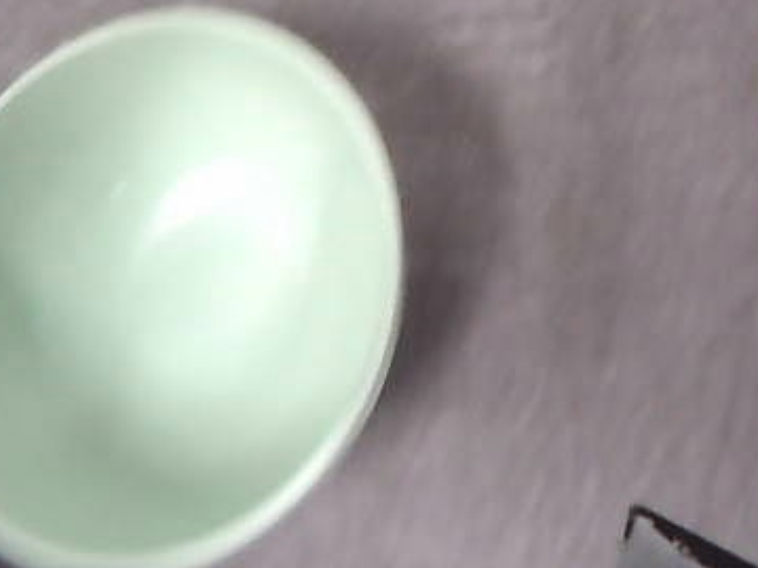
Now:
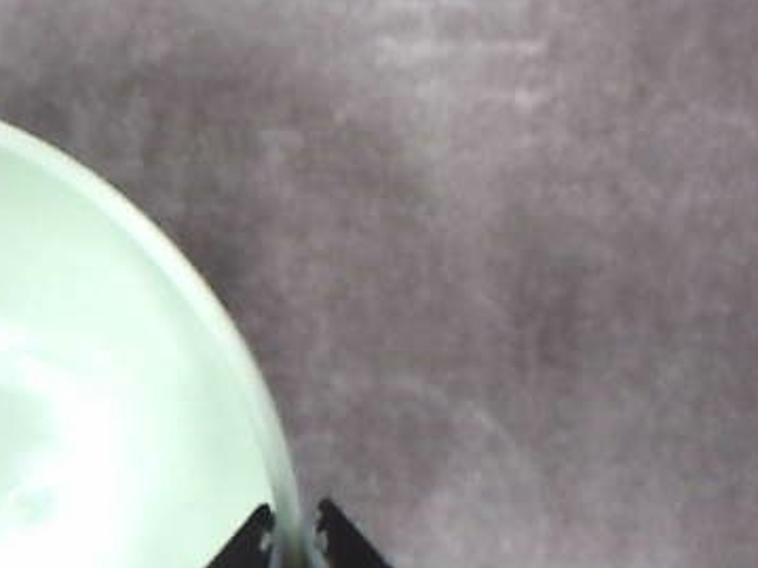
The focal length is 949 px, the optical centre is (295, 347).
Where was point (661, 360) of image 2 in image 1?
[633, 223]
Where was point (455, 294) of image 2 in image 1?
[491, 190]
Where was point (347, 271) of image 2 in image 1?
[417, 180]
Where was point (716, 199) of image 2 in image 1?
[669, 115]
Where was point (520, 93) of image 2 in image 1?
[536, 54]
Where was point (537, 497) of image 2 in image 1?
[548, 320]
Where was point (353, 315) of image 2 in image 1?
[421, 209]
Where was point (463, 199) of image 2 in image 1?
[497, 127]
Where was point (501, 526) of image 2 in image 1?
[523, 342]
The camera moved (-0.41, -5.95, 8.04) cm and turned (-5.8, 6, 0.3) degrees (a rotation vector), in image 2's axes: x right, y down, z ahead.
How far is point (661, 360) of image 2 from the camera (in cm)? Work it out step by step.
Match in image 1: (633, 223)
Lens distortion: small
With the camera's turn undone = (633, 223) rotated by (5.8, -6, -0.3) degrees = (529, 128)
Shift in y = 128 - 360 = -232 px
Pixels from centre = 128 - 347 = -219 px
Depth = (focal length * move down - pixels from centre * move ahead) / shift = (949 * (-5.95) - (-219) * 8.04) / (-232) = (-5646.55 - (-1760.76)) / (-232) = -3885.79 / (-232) = 16.7 cm
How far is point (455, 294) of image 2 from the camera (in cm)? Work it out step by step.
Match in image 1: (491, 190)
Lens distortion: small
With the camera's turn undone = (491, 190) rotated by (5.8, -6, -0.3) degrees = (391, 92)
Shift in y = 92 - 294 = -202 px
Pixels from centre = 92 - 347 = -255 px
Depth = (focal length * move down - pixels from centre * move ahead) / shift = (949 * (-5.95) - (-255) * 8.04) / (-202) = (-5646.55 - (-2050.2)) / (-202) = -3596.35 / (-202) = 17.8 cm
